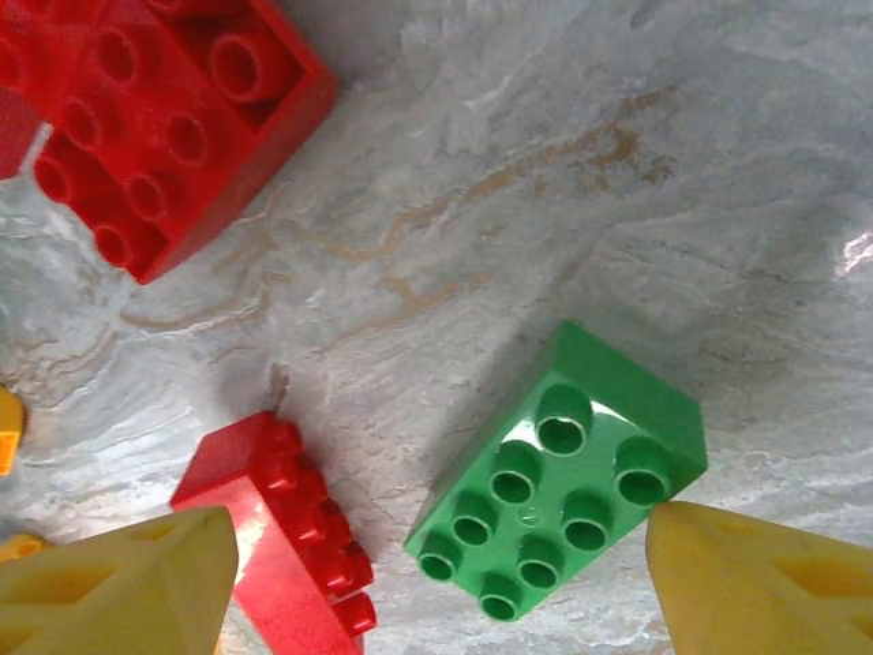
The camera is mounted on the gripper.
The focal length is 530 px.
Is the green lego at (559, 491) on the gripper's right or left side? right
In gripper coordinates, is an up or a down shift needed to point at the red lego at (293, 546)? down
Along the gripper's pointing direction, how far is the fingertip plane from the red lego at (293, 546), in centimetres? 2.2
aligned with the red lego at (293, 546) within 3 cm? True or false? False.
